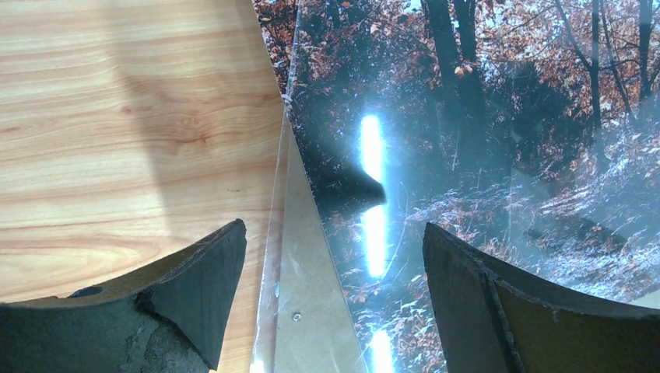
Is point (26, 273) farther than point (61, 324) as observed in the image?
Yes

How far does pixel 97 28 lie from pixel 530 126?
0.694 ft

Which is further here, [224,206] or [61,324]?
[224,206]

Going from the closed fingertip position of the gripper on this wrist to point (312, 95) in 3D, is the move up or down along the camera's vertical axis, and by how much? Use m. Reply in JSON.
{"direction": "up", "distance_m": 0.060}

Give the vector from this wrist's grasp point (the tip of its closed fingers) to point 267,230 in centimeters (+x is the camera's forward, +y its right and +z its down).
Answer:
(3.2, -3.6, 0.4)

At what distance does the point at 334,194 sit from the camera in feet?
0.557

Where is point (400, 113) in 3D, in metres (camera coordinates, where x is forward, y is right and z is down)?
(0.163, 0.031, -0.037)

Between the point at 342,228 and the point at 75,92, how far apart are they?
5.28 inches

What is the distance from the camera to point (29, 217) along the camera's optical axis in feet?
0.503

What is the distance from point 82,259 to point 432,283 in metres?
0.167

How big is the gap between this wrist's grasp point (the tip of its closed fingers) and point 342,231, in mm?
29

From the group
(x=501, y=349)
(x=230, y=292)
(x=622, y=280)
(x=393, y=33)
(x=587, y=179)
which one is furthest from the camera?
(x=622, y=280)

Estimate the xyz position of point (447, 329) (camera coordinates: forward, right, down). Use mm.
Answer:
(115, 38, 48)

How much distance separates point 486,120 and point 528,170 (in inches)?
1.75

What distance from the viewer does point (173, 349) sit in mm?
83

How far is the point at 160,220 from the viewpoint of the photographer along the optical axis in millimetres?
167

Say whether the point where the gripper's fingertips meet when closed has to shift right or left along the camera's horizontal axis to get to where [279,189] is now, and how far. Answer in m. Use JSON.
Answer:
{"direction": "left", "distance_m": 0.027}

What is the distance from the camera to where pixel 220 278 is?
11.6 cm

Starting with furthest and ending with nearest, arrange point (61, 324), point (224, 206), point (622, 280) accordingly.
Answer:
point (622, 280), point (224, 206), point (61, 324)

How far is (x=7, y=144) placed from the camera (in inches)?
5.57

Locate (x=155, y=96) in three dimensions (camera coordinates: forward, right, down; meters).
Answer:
(0.147, -0.080, -0.041)

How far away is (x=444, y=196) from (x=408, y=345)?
102 millimetres

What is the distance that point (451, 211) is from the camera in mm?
189

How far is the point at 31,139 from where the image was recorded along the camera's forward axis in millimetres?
143

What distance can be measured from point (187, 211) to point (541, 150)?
7.73 inches

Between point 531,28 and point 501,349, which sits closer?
point 501,349

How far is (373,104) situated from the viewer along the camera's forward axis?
0.159 m
